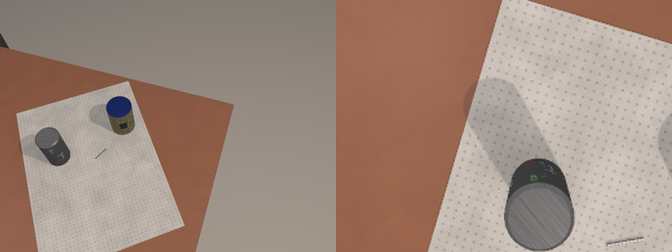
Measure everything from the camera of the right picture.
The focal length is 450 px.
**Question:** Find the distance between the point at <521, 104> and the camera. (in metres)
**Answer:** about 0.527 metres

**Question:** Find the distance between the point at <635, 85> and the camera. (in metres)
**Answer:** about 0.515 metres

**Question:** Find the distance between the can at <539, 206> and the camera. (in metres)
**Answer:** about 0.416 metres

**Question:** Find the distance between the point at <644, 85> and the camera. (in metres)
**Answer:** about 0.515 metres

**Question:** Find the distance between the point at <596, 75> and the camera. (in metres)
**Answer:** about 0.517 metres

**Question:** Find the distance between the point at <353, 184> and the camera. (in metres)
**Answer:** about 0.557 metres

